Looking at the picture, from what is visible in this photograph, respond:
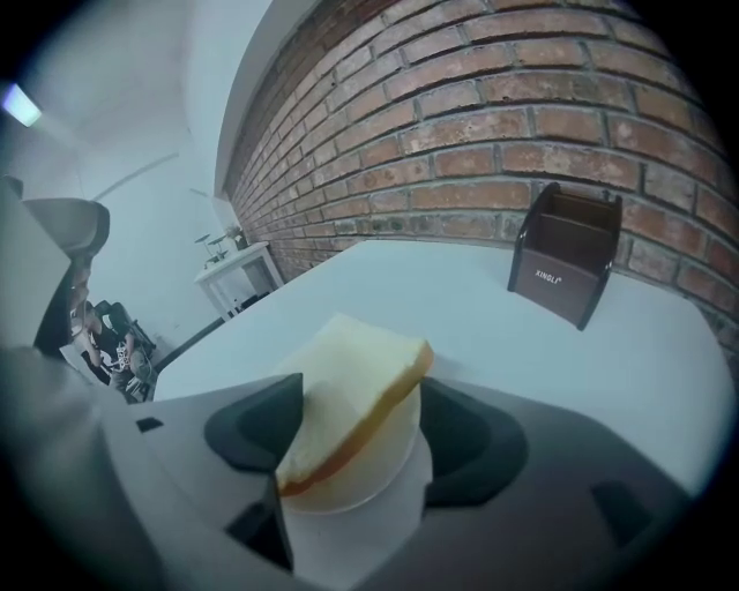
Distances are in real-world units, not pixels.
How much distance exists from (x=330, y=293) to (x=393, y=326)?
0.441 feet

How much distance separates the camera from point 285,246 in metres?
0.98

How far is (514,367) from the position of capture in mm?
110

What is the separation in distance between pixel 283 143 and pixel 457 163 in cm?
63.2

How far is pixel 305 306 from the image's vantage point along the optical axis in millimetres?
271

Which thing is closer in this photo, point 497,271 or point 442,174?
point 497,271

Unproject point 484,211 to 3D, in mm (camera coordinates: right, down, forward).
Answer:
(215, -149, 260)

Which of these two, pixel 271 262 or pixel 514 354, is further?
pixel 271 262

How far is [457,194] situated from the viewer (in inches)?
10.87

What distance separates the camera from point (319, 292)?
0.30 metres

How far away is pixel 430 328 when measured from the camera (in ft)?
0.57

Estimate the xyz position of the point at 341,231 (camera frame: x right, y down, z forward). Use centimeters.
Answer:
(-7.9, -21.4, 56.6)

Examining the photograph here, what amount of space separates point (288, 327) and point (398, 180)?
0.36 m

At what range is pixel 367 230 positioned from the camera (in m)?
0.48

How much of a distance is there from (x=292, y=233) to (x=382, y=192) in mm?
614

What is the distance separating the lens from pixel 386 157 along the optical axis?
322 mm
